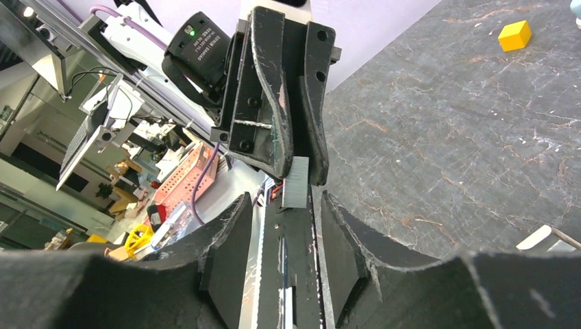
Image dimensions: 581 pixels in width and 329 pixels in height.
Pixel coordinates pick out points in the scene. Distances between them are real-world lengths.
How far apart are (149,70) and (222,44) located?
0.836 feet

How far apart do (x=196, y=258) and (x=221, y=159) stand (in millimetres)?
964

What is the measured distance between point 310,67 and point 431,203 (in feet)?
0.824

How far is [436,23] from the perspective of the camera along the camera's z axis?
23.31 inches

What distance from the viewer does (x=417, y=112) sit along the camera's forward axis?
472 millimetres

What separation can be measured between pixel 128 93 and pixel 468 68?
0.790 metres

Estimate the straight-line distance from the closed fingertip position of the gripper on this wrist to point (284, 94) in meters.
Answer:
0.058

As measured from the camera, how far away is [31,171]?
5.003 m

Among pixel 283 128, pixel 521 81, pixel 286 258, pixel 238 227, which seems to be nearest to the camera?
pixel 238 227

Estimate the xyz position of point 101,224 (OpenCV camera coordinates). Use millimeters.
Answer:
(-3495, 1100, 5483)

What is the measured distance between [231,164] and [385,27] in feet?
1.892

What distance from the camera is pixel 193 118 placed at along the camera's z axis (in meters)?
0.866

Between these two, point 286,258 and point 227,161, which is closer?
point 286,258

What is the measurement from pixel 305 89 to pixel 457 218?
0.243m

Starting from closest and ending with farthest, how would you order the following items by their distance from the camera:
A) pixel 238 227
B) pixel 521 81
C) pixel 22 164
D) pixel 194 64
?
pixel 238 227, pixel 194 64, pixel 521 81, pixel 22 164

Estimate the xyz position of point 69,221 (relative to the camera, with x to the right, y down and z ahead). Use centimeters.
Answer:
(-392.8, 99.4, 524.9)

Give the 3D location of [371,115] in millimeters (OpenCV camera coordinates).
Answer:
(156, -94, 558)

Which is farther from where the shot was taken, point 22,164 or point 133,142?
point 22,164

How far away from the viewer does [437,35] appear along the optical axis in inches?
22.22

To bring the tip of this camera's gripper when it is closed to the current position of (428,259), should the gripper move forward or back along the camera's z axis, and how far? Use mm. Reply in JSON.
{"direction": "back", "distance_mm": 79}

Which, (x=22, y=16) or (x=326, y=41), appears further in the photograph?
(x=22, y=16)

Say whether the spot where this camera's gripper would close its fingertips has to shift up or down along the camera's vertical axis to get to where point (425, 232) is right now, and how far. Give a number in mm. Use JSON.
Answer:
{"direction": "down", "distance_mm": 59}

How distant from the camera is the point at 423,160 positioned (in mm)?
401

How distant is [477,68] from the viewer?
433 millimetres

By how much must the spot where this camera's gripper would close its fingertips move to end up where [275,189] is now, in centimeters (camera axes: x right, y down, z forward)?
(-2.8, 3.5, 48.8)

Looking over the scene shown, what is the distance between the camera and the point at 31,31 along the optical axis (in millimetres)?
645

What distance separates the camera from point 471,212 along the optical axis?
1.022 feet
